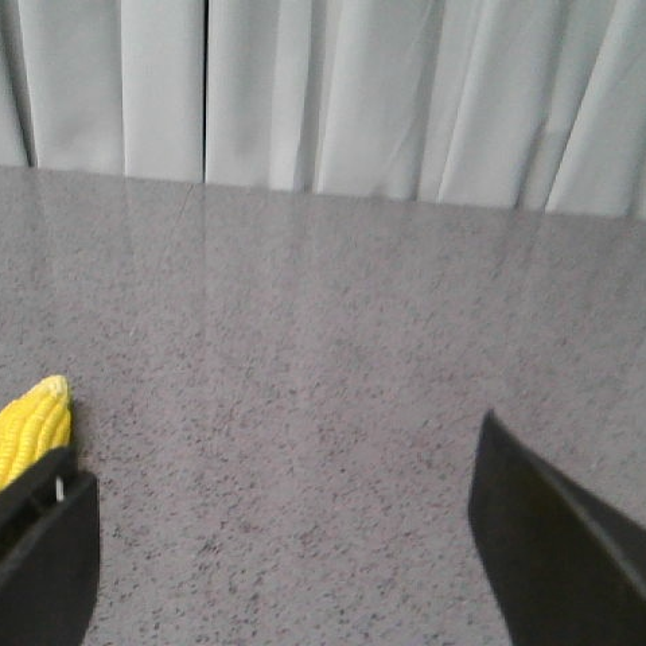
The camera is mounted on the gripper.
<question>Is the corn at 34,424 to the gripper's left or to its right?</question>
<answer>left</answer>
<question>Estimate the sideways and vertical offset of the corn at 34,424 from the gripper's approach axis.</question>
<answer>Move 12.9 cm left and 11.2 cm down.</answer>
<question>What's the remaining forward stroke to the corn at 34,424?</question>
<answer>I'd say 21.2 cm.</answer>
